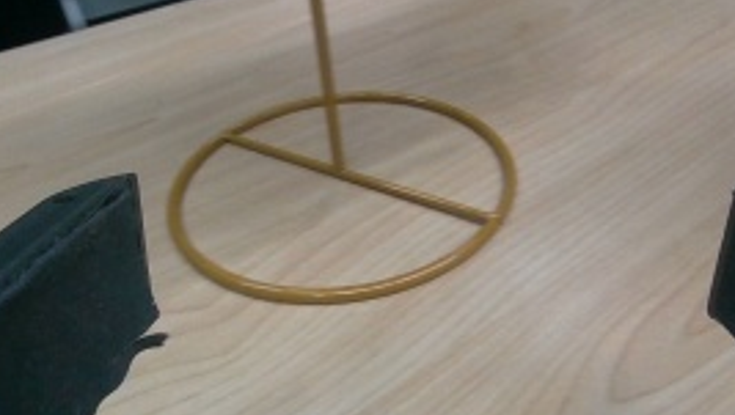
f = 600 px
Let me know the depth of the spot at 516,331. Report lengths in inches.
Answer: Close to 8.0 in.
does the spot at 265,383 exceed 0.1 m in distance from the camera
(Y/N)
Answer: Y
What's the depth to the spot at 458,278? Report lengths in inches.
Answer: 8.9 in or so.
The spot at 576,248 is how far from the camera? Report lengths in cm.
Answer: The depth is 23.3 cm.
